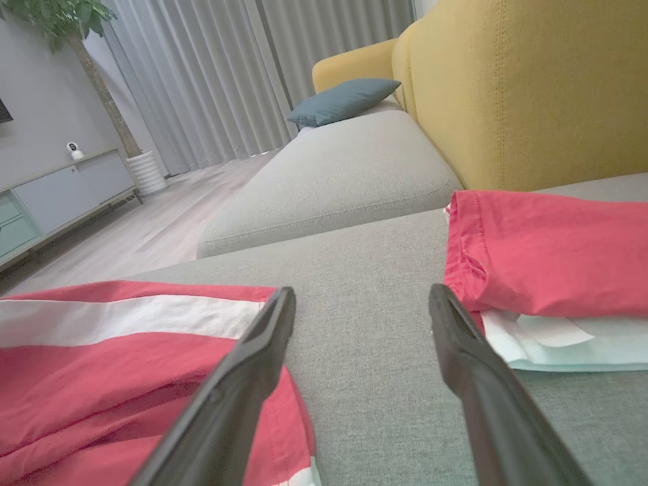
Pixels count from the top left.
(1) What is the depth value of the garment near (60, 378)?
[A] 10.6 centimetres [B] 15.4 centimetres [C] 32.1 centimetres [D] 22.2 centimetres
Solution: D
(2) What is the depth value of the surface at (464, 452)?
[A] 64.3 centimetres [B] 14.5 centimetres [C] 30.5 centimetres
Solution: B
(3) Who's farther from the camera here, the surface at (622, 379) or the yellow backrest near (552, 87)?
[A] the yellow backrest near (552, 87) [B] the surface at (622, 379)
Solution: A
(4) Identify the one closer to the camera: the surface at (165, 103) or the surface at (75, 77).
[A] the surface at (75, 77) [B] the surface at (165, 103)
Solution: A
